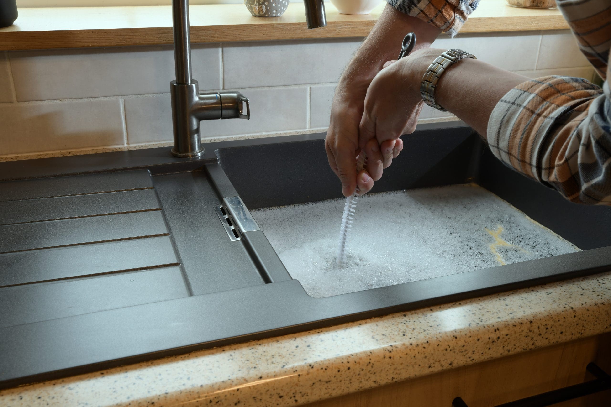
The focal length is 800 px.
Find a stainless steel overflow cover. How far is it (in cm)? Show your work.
Position in the image: (236, 217)
Edges: (223, 199), (245, 232)
Span in pixels = √((245 − 223)² + (232 − 199)²) = 40 px
Physical span ≈ 5.1 cm
Distance from the camera = focal length × physical span ÷ span in pixels = 800 × 5.1 ÷ 40 = 102.0 cm
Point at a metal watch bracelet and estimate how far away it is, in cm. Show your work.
Position in the image: (437, 74)
Edges: (423, 99), (456, 49)
Span in pixels = √((456 − 423)² + (99 − 49)²) = 60 px
Physical span ≈ 6.6 cm
Distance from the camera = focal length × physical span ÷ span in pixels = 800 × 6.6 ÷ 60 = 88.0 cm
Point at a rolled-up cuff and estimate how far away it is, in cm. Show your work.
Position in the image: (537, 122)
Edges: (502, 160), (577, 78)
Span in pixels = √((577 − 502)² + (160 − 78)²) = 111 px
Physical span ≈ 11.0 cm
Distance from the camera = focal length × physical span ÷ span in pixels = 800 × 11.0 ÷ 111 = 79.3 cm
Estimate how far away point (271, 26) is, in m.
1.219
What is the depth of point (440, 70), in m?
0.878
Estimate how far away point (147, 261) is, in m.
0.940
